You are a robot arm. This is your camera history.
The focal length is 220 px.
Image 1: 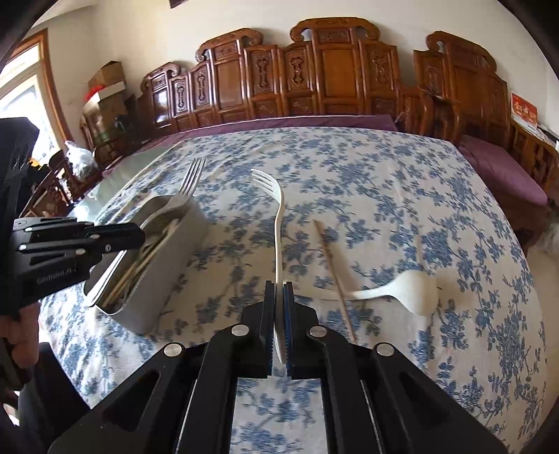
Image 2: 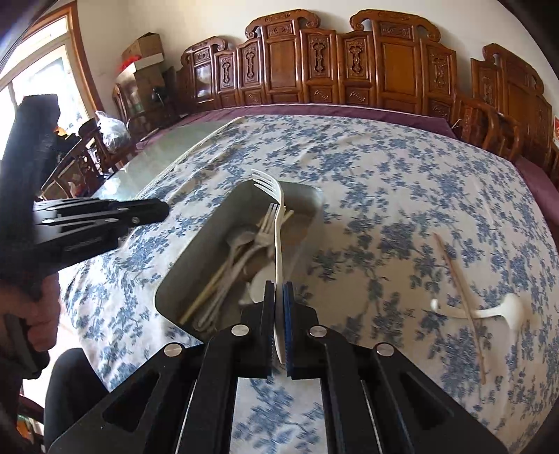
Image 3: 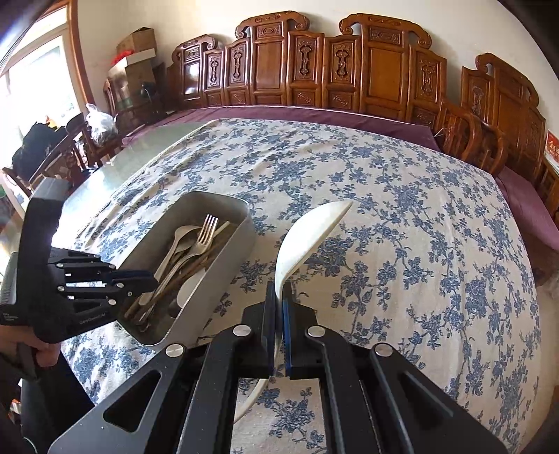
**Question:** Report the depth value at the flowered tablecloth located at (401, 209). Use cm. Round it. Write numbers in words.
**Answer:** Thirty-one centimetres

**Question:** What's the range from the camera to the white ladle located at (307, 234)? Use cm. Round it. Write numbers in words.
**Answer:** Eleven centimetres

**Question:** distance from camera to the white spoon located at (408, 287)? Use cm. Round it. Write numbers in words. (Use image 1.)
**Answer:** Eighteen centimetres

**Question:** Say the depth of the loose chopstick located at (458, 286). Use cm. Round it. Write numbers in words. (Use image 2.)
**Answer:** Eighteen centimetres

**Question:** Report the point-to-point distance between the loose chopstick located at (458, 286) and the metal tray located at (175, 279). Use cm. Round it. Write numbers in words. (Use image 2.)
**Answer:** Thirty-three centimetres

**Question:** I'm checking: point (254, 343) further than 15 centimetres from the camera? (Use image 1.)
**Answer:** No

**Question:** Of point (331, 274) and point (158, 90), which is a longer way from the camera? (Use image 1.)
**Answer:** Point (158, 90)

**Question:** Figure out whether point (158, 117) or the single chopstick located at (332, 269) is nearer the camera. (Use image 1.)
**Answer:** The single chopstick located at (332, 269)

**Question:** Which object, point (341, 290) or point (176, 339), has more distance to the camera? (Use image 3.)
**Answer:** Point (341, 290)

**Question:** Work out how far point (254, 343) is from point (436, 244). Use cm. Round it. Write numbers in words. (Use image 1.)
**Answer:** Twenty-seven centimetres

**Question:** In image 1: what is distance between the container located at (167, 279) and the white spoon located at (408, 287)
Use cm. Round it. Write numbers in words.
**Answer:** Twenty-seven centimetres

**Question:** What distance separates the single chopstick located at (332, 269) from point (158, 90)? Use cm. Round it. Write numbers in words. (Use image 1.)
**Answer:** One hundred ninety-seven centimetres

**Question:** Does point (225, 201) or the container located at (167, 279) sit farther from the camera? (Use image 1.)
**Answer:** Point (225, 201)

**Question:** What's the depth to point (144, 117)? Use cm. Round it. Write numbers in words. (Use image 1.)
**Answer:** One hundred forty-nine centimetres

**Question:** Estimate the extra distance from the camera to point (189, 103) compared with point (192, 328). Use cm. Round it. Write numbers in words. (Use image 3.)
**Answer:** One hundred twenty-four centimetres

